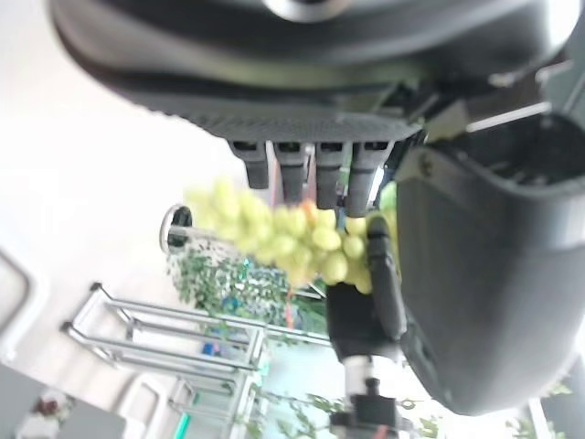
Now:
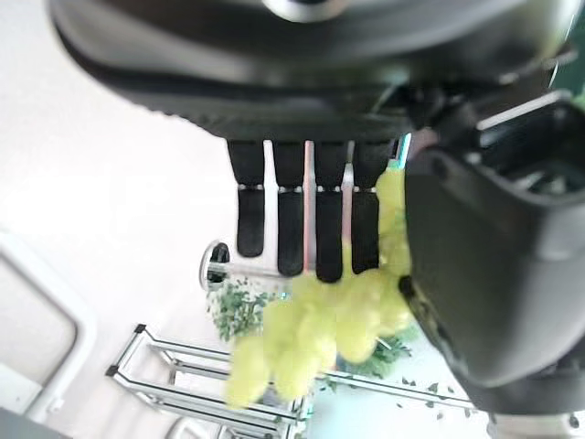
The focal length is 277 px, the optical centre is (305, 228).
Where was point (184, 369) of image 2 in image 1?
[141, 327]
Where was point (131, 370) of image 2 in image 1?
[86, 327]
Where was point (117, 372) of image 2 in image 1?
[72, 328]
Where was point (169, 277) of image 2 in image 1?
[127, 237]
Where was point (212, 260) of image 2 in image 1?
[173, 223]
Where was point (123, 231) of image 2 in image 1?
[77, 186]
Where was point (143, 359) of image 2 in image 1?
[99, 317]
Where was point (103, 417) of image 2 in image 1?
[58, 371]
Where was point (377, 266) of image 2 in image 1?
moved
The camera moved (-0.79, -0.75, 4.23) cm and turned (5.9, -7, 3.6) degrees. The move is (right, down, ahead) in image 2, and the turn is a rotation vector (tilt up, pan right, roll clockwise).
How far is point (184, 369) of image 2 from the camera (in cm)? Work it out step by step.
In image 1: (141, 327)
Lens distortion: small
Without the rotation = (141, 327) rotated by (-5.9, 7, -3.6) degrees = (185, 362)
Disparity in y = 362 - 369 = -7 px, too small to triangulate
Depth by eye ≈ 112.5 cm
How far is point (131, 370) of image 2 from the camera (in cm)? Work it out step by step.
In image 1: (86, 327)
Lens distortion: small
Without the rotation = (86, 327) rotated by (-5.9, 7, -3.6) degrees = (135, 363)
Disparity in y = 363 - 370 = -7 px, too small to triangulate
Depth by eye ≈ 100.8 cm
